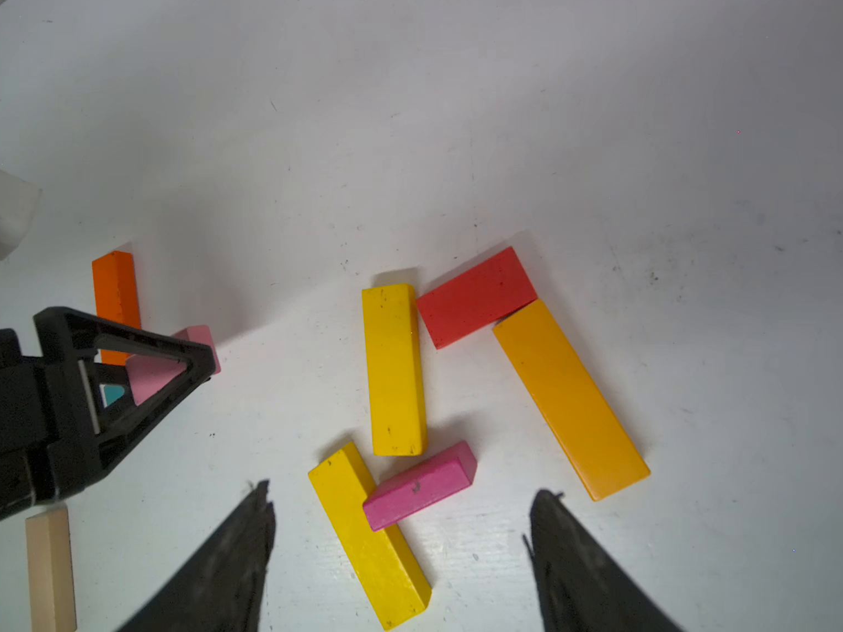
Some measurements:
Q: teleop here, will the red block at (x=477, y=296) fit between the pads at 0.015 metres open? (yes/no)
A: no
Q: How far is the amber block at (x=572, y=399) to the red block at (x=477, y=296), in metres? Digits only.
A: 0.066
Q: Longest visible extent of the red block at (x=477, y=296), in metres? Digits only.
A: 0.060
